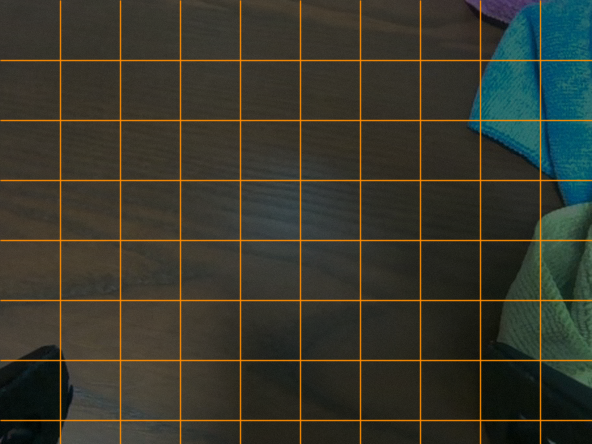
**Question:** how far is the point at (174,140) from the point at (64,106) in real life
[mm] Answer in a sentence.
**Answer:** I'd say 66mm.

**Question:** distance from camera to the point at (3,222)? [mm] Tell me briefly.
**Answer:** Around 190mm.

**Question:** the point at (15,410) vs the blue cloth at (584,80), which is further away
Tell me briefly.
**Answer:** The blue cloth at (584,80).

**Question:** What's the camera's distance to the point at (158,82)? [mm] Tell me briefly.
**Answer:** Maybe 239mm.

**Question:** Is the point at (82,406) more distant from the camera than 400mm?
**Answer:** no

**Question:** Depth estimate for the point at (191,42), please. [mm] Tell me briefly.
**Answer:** 257mm from the camera.

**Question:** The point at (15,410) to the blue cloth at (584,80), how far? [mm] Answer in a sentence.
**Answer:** The distance is about 252mm.

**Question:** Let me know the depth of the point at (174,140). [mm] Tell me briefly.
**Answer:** Depth: 222mm.

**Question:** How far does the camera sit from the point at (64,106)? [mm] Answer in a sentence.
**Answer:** That's 224mm.

